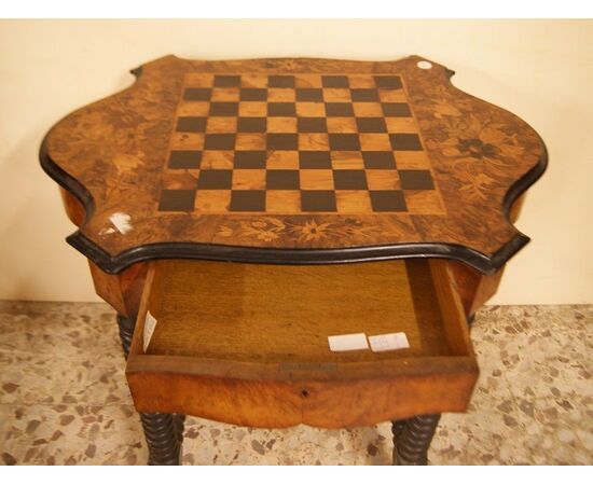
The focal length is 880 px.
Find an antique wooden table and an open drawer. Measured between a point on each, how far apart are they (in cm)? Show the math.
Antique wooden table: pixel (299, 216), depth ≈ 108.4 cm
Open drawer: pixel (288, 347), depth ≈ 114.8 cm
Difference in the image plane ≈ 17.1 cm
Depth difference = 114.8 - 108.4 = 6.4 cm
Distance = √(difference in the image plane² + depth difference²) = √(17.1² + 6.4²) = 18.3 cm
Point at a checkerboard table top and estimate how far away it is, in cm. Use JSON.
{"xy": [295, 164], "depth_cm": 116.0}
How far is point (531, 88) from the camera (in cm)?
141.5
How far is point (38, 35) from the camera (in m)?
1.351
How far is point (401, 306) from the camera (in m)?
1.203
